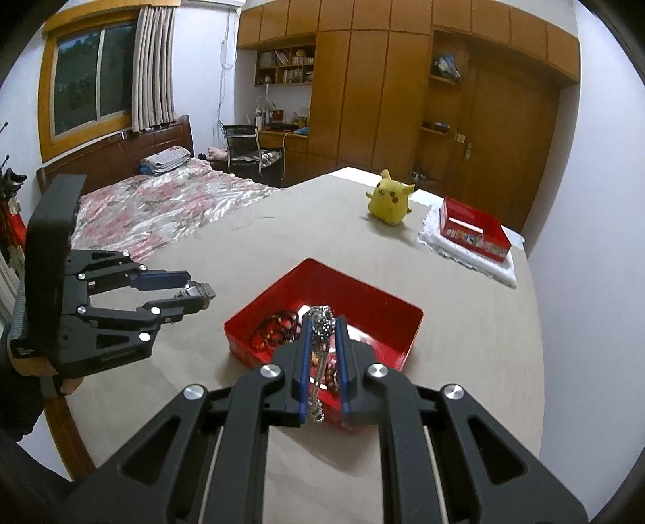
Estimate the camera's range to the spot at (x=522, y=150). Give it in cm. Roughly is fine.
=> Its depth is about 167 centimeters.
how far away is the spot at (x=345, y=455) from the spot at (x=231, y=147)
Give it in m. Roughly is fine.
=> Close to 2.82 meters.
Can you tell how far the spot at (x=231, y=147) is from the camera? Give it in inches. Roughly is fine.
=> Depth: 93 inches.
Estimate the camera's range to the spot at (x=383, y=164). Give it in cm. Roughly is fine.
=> Close to 207 centimeters.
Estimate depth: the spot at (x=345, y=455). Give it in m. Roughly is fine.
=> Roughly 0.26 meters from the viewpoint.
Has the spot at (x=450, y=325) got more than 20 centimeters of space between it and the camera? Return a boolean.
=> true
